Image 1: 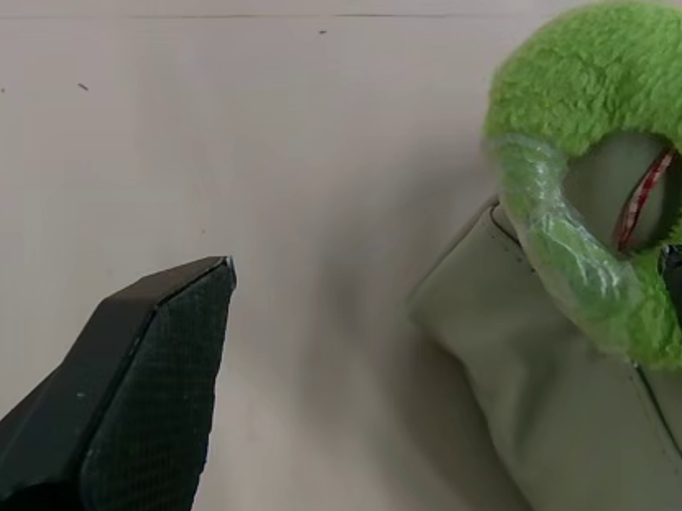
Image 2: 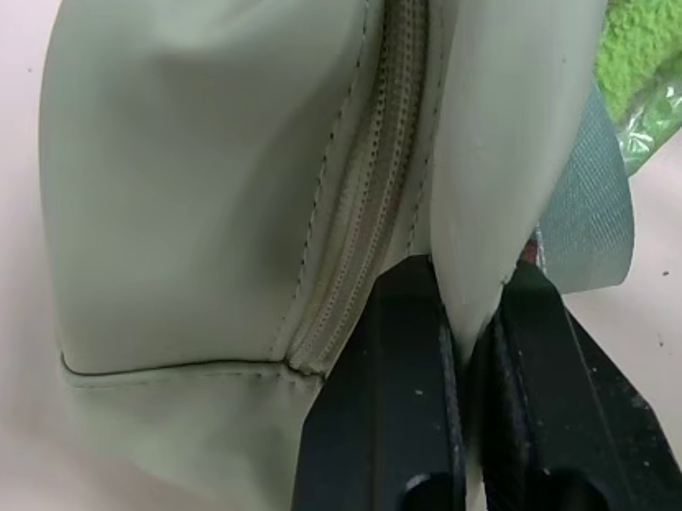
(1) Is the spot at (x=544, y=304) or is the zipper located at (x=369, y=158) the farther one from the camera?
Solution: The zipper located at (x=369, y=158).
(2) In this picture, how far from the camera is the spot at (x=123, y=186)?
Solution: 3.9 inches.
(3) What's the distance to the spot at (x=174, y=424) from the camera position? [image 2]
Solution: 5.4 inches.
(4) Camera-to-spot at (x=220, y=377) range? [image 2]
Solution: 4.8 inches.
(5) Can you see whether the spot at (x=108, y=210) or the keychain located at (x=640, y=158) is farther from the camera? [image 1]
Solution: The spot at (x=108, y=210).
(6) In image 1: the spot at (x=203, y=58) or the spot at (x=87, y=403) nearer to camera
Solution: The spot at (x=87, y=403).
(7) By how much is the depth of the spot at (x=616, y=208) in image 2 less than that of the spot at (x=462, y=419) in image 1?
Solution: 3.9 inches.
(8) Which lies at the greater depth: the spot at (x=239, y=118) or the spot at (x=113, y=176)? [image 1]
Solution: The spot at (x=239, y=118).
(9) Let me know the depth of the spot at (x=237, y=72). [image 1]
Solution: 10.8 inches.
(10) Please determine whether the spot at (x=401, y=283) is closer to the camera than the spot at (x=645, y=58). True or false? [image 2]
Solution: True.
